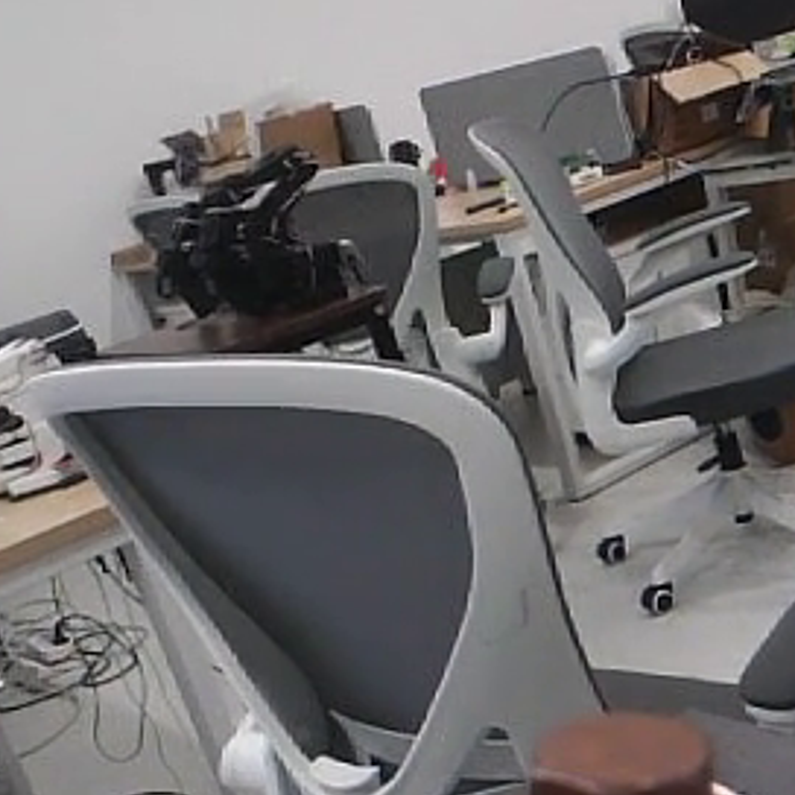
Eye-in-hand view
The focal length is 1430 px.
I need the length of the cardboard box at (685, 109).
0.9 feet.
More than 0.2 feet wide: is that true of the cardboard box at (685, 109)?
Yes.
